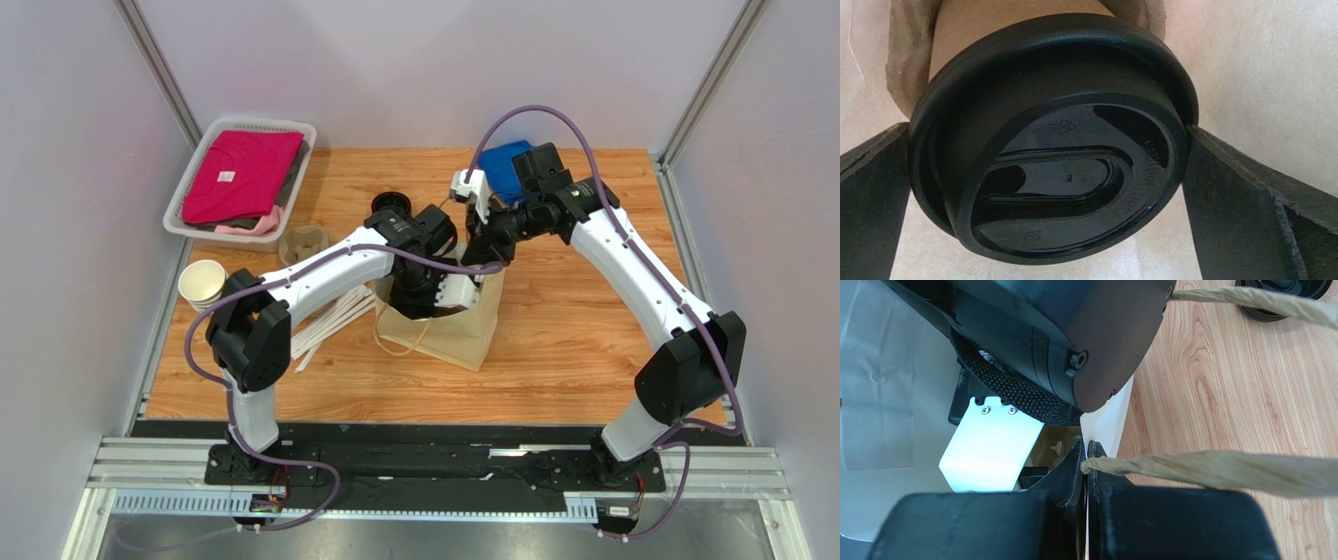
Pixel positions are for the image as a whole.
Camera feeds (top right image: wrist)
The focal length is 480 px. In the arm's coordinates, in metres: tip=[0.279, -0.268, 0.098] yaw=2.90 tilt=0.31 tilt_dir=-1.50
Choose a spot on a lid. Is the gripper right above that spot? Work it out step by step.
Lid: pixel (1059, 164)
Where the gripper would land: (1047, 140)
Gap right in the picture ≈ 0.006 m
Gap up in the picture ≈ 0.007 m, after correcting for the viewing angle (in raw pixels, the point is below the landing spot)
Picture right, in the arm's axes = (cos(yaw), sin(yaw)) = (cos(2.90), sin(2.90)) = (-0.971, 0.239)
Picture up, in the arm's axes = (-sin(yaw), cos(yaw)) = (-0.239, -0.971)
Move = gap right × picture right + gap up × picture up = 0.006 × (-0.971, 0.239) + 0.007 × (-0.239, -0.971) = (-0.007, -0.005) m
New position = tip + move = (0.279, -0.268) + (-0.007, -0.005) = (0.272, -0.273) m
Length of the move = √((-0.007)² + (-0.005)²) = 0.009 m
Lined up (within 0.02 m)? 0.009 < 0.02, so yes
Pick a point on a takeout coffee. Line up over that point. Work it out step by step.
Takeout coffee: pixel (1015, 9)
Where the gripper would land: (1047, 140)
Gap right in the picture ≈ -0.012 m
Gap up in the picture ≈ 0.038 m
Picture right, in the arm's axes = (cos(yaw), sin(yaw)) = (cos(2.90), sin(2.90)) = (-0.971, 0.239)
Picture up, in the arm's axes = (-sin(yaw), cos(yaw)) = (-0.239, -0.971)
Move = gap right × picture right + gap up × picture up = -0.012 × (-0.971, 0.239) + 0.038 × (-0.239, -0.971) = (0.003, -0.040) m
New position = tip + move = (0.279, -0.268) + (0.003, -0.040) = (0.282, -0.308) m
Length of the move = √(0.003² + (-0.040)²) = 0.040 m
Lined up already (within 0.02 m)? 0.040 ≥ 0.02, so no
